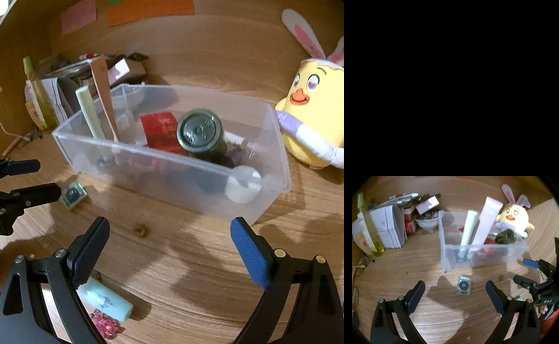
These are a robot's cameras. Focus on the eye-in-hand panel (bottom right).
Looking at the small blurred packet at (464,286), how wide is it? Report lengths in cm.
2.6 centimetres
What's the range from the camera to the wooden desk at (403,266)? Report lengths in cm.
16.5 centimetres
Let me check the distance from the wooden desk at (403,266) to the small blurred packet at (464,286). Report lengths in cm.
14.8 centimetres
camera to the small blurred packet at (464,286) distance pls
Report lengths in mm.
143 millimetres
